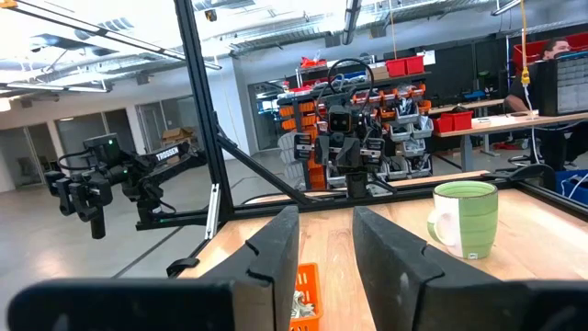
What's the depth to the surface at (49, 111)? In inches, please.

Approximately 188.8 in.

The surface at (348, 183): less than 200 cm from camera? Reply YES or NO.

YES.

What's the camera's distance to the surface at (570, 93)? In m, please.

Roughly 1.966 m from the viewpoint.

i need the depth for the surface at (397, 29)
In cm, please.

453.7 cm or so.

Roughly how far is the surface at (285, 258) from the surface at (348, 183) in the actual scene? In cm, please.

approx 70.9 cm

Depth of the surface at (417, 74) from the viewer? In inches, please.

Its depth is about 80.7 in.

